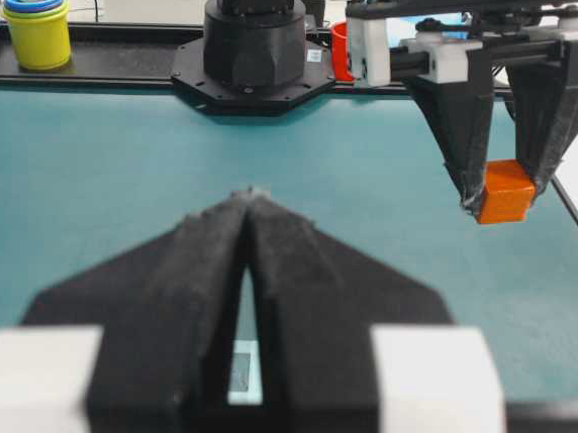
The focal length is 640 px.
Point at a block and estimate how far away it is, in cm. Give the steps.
Location: (503, 191)
Opposite edges: (502, 222), (514, 160)
Apparent size = √((514 − 502)² + (222 − 160)²) = 63 px
Physical size ≈ 3.3 cm
Distance from the camera = focal length × physical size / apparent size = 640 × 3.3 / 63 = 33.5 cm
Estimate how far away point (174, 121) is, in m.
0.742
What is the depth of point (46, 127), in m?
0.729
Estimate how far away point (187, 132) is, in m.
0.722
